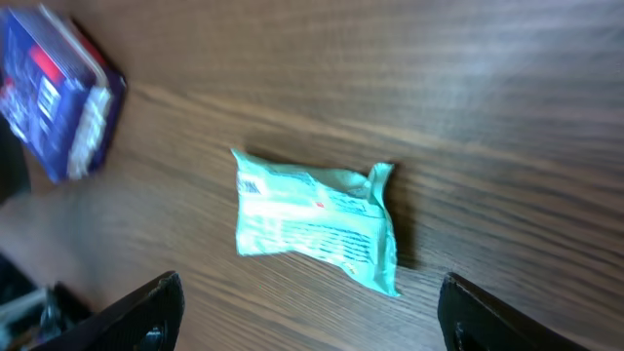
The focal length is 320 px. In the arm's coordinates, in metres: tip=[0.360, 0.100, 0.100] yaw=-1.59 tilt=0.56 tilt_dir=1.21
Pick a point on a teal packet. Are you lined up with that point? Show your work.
Teal packet: at (313, 213)
Spot straight below the gripper: (404, 194)
Offset right in the picture ≈ -0.045 m
Offset up in the picture ≈ -0.012 m
Picture right, in the arm's axes = (cos(yaw), sin(yaw)) = (cos(-1.59), sin(-1.59)) = (-0.019, -1.000)
Picture up, in the arm's axes = (-sin(yaw), cos(yaw)) = (1.000, -0.019)
Move = offset right × picture right + offset up × picture up = -0.045 × (-0.019, -1.000) + (-0.012) × (1.000, -0.019) = (-0.011, 0.045) m
New position = tip + move = (0.360, 0.100) + (-0.011, 0.045) = (0.349, 0.145) m
Distance to move = √((-0.011)² + 0.045²) = 0.046 m
Lined up (within 0.02 m)? 0.046 ≥ 0.02, so no
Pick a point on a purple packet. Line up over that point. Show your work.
Purple packet: at (63, 89)
Spot straight below the gripper: (404, 194)
Offset right in the picture ≈ -0.283 m
Offset up in the picture ≈ 0.061 m
Picture right, in the arm's axes = (cos(yaw), sin(yaw)) = (cos(-1.59), sin(-1.59)) = (-0.019, -1.000)
Picture up, in the arm's axes = (-sin(yaw), cos(yaw)) = (1.000, -0.019)
Move = offset right × picture right + offset up × picture up = -0.283 × (-0.019, -1.000) + 0.061 × (1.000, -0.019) = (0.066, 0.282) m
New position = tip + move = (0.360, 0.100) + (0.066, 0.282) = (0.426, 0.382) m
Distance to move = √(0.066² + 0.282²) = 0.290 m
Lined up already (within 0.02 m)? 0.290 ≥ 0.02, so no
